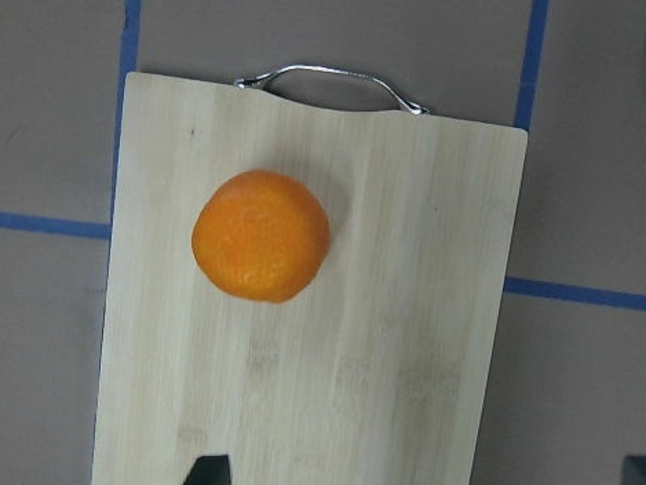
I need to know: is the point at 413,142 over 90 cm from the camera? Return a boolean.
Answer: False
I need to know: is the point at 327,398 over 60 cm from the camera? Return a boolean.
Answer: False
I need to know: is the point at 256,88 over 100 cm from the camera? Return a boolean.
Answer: False
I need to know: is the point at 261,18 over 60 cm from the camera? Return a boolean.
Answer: False
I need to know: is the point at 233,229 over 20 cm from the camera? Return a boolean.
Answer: True
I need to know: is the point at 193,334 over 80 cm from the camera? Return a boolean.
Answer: False
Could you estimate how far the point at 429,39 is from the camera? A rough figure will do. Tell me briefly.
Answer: It's about 38 cm away.
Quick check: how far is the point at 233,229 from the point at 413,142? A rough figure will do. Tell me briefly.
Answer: My estimate is 13 cm.
